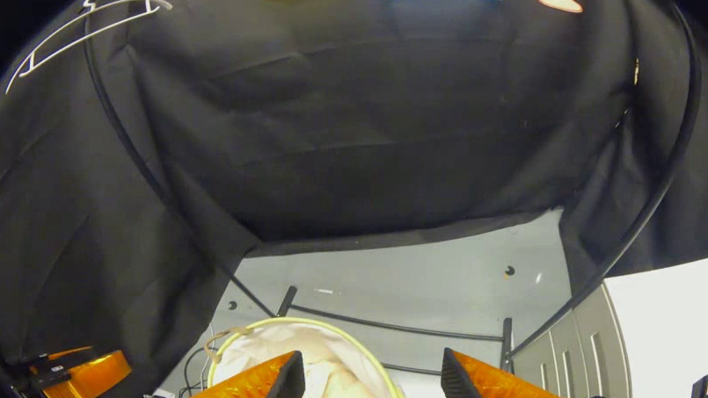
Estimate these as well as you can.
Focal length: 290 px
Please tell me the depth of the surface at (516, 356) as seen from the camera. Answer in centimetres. 63.3
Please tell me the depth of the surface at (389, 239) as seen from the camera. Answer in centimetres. 126.1
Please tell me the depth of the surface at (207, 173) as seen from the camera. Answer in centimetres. 98.6
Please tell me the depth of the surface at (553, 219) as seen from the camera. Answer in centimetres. 116.4
